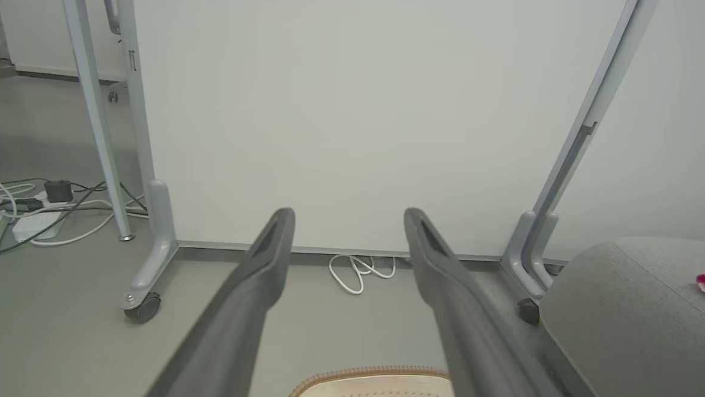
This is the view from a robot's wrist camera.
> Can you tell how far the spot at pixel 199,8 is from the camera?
52.2 cm or so.
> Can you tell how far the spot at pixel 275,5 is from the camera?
53.0 cm or so.
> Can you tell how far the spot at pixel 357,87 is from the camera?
61.2 cm or so.
